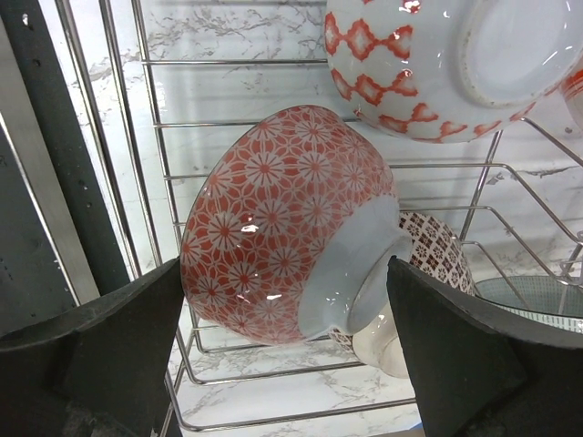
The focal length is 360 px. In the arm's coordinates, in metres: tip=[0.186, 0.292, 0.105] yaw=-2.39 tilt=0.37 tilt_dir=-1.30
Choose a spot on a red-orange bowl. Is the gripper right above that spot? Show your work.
Red-orange bowl: at (273, 228)
Where the gripper would land: (285, 269)
Gap right in the image ≈ -0.005 m
Gap up in the image ≈ 0.028 m
Image right, in the arm's axes = (cos(yaw), sin(yaw)) = (cos(-2.39), sin(-2.39)) = (-0.731, -0.683)
Image up, in the arm's axes = (-sin(yaw), cos(yaw)) = (0.683, -0.731)
Move = gap right × image right + gap up × image up = -0.005 × (-0.731, -0.683) + 0.028 × (0.683, -0.731) = (0.023, -0.017) m
New position = tip + move = (0.186, 0.292) + (0.023, -0.017) = (0.209, 0.275) m
Distance to move = √(0.023² + (-0.017)²) = 0.029 m
Lined up (within 0.02 m)? 0.029 ≥ 0.02, so no
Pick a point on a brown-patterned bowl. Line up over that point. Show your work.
Brown-patterned bowl: at (439, 250)
Where the gripper would land: (285, 269)
Gap right in the image ≈ 0.098 m
Gap up in the image ≈ -0.029 m (measured in the arm's xy plane; from this camera angle, the point appears above the landing spot)
Image right, in the arm's axes = (cos(yaw), sin(yaw)) = (cos(-2.39), sin(-2.39)) = (-0.731, -0.683)
Image up, in the arm's axes = (-sin(yaw), cos(yaw)) = (0.683, -0.731)
Move = gap right × image right + gap up × image up = 0.098 × (-0.731, -0.683) + (-0.029) × (0.683, -0.731) = (-0.091, -0.046) m
New position = tip + move = (0.186, 0.292) + (-0.091, -0.046) = (0.095, 0.246) m
Distance to move = √((-0.091)² + (-0.046)²) = 0.102 m
Lined up to begin with (within 0.02 m)? 0.102 ≥ 0.02, so no
